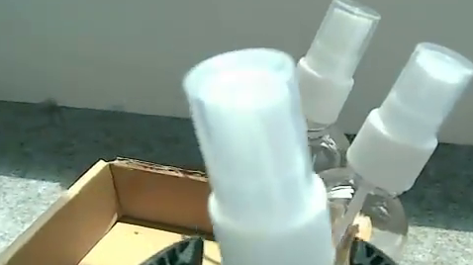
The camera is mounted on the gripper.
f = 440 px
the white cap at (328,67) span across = 0.018 meters
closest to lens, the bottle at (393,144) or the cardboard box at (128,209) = the bottle
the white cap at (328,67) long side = 0.043 meters
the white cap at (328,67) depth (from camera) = 0.157 meters
